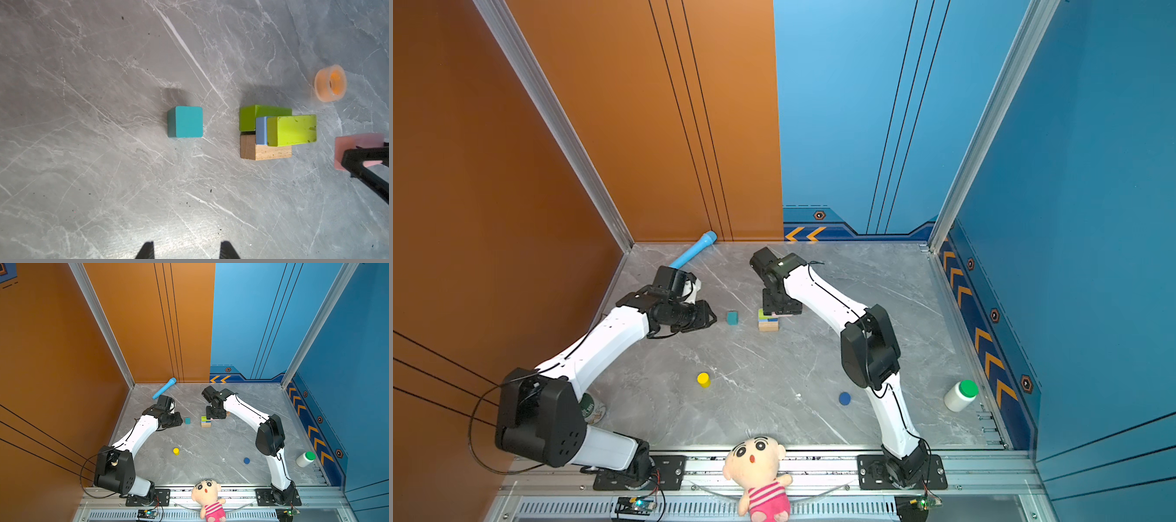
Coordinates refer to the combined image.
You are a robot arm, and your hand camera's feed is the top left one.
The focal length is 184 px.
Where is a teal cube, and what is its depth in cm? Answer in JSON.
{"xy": [184, 121], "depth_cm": 18.4}
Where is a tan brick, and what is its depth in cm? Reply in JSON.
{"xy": [265, 151], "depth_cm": 22.4}
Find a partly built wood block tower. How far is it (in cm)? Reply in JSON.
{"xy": [267, 132], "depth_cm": 20.4}
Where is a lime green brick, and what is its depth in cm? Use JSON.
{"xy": [251, 116], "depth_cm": 22.4}
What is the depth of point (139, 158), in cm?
19.9
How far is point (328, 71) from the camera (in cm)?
28.1
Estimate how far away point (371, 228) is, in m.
0.370
